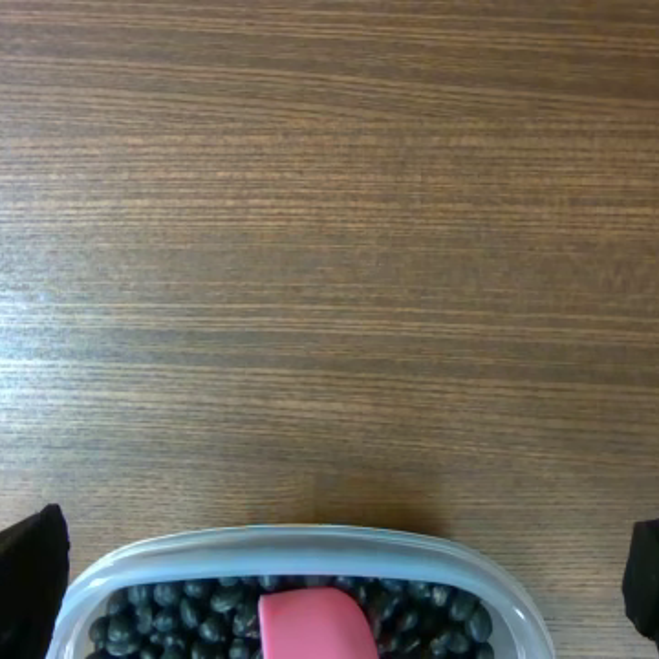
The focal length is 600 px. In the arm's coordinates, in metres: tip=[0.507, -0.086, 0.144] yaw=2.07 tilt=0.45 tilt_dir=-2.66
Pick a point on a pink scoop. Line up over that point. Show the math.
Pink scoop: at (315, 628)
Where the gripper would land: (354, 420)
Offset right in the image ≈ -0.012 m
Offset up in the image ≈ -0.058 m
Image right, in the arm's axes = (cos(yaw), sin(yaw)) = (cos(2.07), sin(2.07)) = (-0.479, 0.878)
Image up, in the arm's axes = (-sin(yaw), cos(yaw)) = (-0.878, -0.479)
Move = offset right × image right + offset up × image up = -0.012 × (-0.479, 0.878) + (-0.058) × (-0.878, -0.479) = (0.057, 0.017) m
Target = tip + move = (0.507, -0.086) + (0.057, 0.017) = (0.564, -0.069) m
Distance to move = √(0.057² + 0.017²) = 0.059 m
Lined up already (within 0.02 m)? 0.059 ≥ 0.02, so no
